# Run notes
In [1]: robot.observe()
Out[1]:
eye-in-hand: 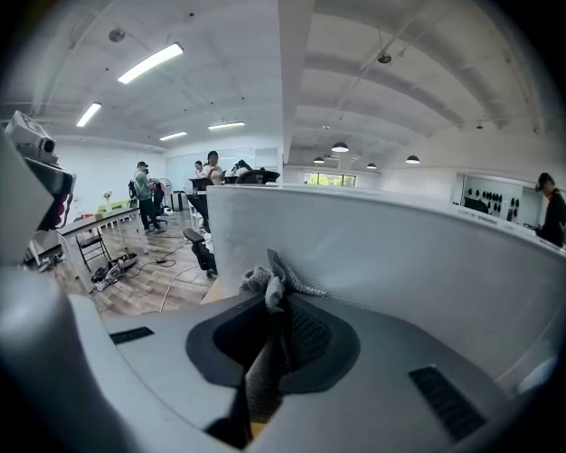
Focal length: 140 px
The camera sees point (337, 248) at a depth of 8 cm.
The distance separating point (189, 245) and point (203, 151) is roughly 457 cm.
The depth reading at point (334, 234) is 8 cm.
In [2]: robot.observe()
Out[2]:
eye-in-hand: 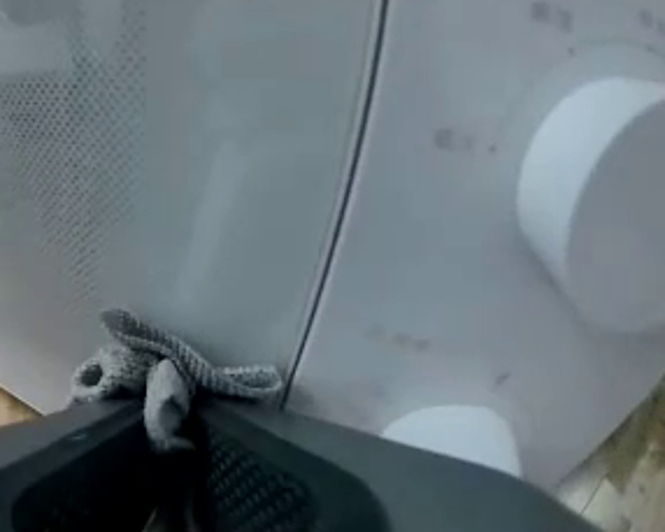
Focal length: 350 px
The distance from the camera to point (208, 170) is 9 cm.
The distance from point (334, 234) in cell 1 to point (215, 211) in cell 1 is 17 cm.
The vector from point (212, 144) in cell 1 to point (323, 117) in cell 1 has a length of 418 cm.
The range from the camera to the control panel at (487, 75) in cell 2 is 8 cm.
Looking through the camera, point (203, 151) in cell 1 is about 472 cm away.
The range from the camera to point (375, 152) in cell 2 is 9 cm.
